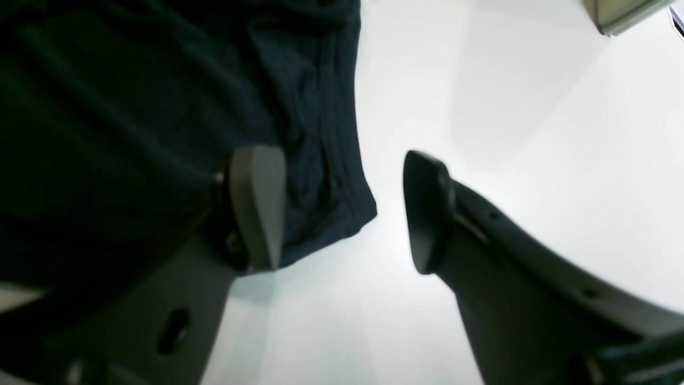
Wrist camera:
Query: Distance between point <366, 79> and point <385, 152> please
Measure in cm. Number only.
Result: 5.6
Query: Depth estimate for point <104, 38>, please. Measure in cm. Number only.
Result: 16.0
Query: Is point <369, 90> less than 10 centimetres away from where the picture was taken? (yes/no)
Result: no
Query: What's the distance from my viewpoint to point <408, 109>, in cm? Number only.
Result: 21.8
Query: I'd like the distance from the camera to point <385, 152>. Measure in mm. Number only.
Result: 204
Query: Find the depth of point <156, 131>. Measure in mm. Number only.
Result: 154
